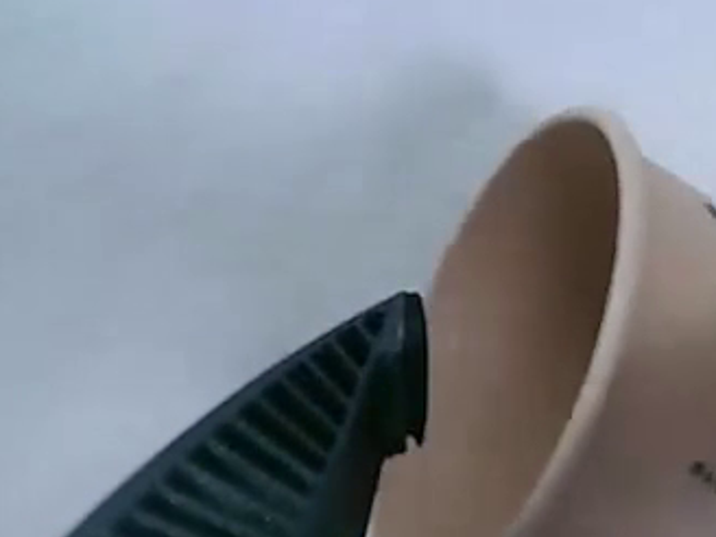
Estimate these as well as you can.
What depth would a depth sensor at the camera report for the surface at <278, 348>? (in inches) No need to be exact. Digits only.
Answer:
7
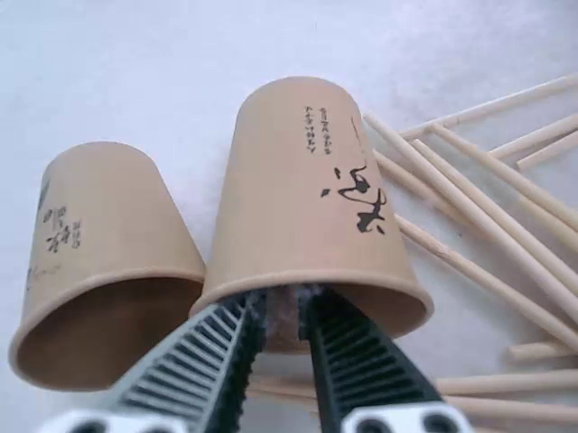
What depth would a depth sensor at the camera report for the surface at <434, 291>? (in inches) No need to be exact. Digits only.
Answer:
6
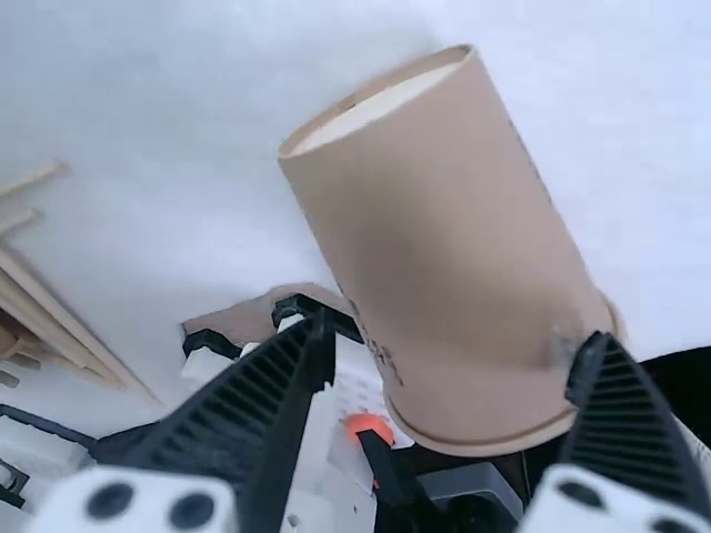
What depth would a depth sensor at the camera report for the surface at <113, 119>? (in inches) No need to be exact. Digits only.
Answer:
6
